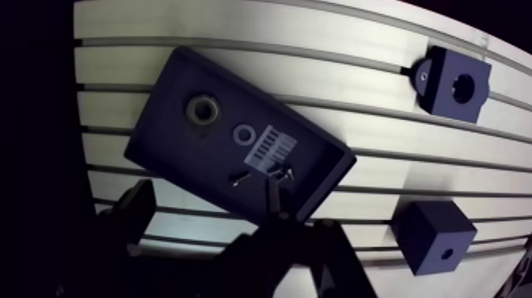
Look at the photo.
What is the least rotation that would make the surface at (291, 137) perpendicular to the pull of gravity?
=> About 2 degrees.
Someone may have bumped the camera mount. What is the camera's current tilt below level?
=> About 65 degrees.
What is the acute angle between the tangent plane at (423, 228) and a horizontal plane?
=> About 85 degrees.
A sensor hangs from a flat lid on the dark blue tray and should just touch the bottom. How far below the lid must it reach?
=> About 2cm.
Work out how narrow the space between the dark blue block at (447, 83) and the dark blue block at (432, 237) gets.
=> About 12cm.
